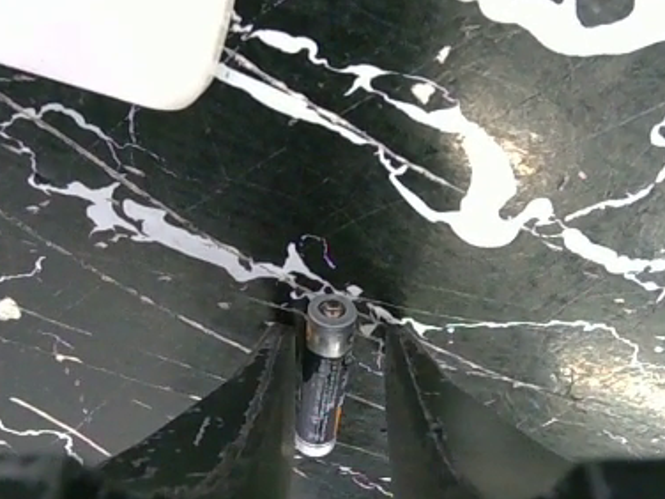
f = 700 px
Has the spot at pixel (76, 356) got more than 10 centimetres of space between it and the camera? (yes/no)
yes

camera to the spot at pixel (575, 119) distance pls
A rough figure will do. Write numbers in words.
twelve centimetres

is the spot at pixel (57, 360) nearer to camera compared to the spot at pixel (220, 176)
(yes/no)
no

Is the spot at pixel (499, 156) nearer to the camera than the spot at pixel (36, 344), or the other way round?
the spot at pixel (499, 156)

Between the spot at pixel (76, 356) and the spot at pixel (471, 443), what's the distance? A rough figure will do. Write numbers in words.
ten centimetres

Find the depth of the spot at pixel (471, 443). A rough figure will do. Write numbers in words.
eight centimetres

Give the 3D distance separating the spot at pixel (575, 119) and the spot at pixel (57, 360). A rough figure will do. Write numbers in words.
twelve centimetres

